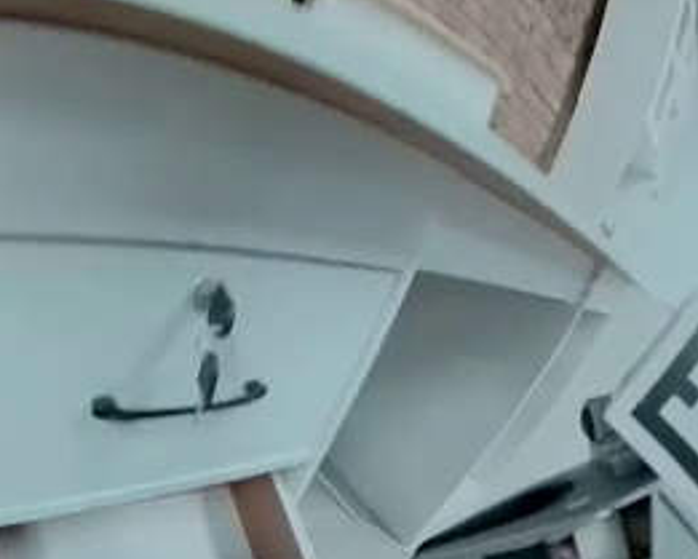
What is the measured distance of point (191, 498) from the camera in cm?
38.9

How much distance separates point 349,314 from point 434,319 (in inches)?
22.10

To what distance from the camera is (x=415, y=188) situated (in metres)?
0.271

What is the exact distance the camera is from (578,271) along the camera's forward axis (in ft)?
2.011

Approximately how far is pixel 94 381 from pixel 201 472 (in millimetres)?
136

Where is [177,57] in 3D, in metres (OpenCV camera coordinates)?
(-0.059, -0.087, 0.139)

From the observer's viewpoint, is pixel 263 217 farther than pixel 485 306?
No

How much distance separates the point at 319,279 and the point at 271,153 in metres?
0.088

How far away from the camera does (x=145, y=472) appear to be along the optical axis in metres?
0.224

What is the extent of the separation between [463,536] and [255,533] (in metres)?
0.289

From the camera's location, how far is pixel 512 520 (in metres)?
0.183

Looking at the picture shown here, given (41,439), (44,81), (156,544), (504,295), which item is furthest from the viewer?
(504,295)

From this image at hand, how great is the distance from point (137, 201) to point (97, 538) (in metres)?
0.363

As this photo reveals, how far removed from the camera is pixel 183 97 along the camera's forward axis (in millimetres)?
148

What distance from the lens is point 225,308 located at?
0.617 feet

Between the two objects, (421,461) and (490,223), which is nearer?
(490,223)

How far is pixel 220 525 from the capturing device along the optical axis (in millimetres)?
384

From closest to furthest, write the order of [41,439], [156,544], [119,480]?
[41,439] < [119,480] < [156,544]

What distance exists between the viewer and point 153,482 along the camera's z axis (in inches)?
9.23

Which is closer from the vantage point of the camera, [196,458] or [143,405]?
[143,405]

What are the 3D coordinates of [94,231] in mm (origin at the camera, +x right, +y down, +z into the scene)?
(-101, -24, 145)

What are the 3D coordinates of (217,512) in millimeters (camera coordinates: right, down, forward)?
(-138, 267, 394)

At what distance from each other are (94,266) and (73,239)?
0.63 inches
